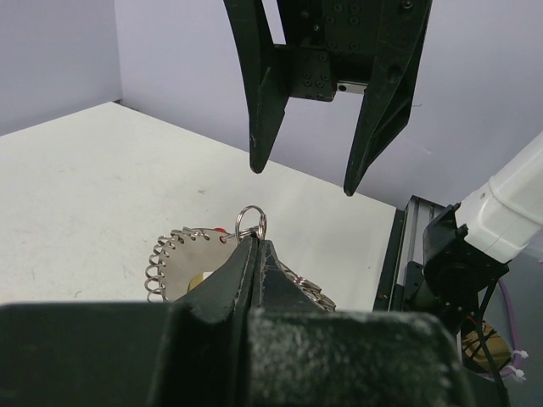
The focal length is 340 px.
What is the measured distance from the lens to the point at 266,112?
0.24m

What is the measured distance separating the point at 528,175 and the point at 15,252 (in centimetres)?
55.6

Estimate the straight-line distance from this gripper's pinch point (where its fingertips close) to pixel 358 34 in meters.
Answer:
0.15

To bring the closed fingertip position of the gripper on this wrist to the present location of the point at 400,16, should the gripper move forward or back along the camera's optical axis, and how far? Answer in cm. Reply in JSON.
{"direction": "forward", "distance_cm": 2.2}

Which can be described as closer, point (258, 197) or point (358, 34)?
point (358, 34)

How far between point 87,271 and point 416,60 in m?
0.41

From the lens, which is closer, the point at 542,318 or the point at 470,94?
the point at 542,318

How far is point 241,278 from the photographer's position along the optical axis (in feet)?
0.31

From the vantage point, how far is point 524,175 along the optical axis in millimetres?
288

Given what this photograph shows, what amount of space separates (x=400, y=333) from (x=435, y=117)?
0.64 metres

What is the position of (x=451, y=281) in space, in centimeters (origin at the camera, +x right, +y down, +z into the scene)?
(18.7, 7.6, 34.0)

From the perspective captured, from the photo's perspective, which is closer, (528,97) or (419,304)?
(419,304)

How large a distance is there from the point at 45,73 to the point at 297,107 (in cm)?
50.3

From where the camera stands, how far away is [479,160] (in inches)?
22.98

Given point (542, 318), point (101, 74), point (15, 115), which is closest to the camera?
point (542, 318)

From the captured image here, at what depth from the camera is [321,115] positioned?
0.66 m

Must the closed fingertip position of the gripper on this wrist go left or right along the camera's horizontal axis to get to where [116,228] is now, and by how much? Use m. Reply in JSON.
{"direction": "left", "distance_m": 0.211}

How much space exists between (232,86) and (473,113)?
45.9 cm

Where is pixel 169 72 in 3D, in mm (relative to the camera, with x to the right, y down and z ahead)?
(-229, -307, 755)

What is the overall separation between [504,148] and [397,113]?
0.45m

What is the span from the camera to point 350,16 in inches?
7.84

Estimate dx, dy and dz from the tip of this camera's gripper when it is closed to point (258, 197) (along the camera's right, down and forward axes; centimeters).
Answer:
(-1.5, -3.3, 43.5)

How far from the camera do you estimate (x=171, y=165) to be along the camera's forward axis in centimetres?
62.2

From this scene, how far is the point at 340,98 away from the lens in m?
0.63

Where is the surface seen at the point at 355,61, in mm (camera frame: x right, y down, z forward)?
(60, -103, 234)

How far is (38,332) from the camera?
0.03 m

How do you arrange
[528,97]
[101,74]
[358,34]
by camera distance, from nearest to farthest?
[358,34], [528,97], [101,74]
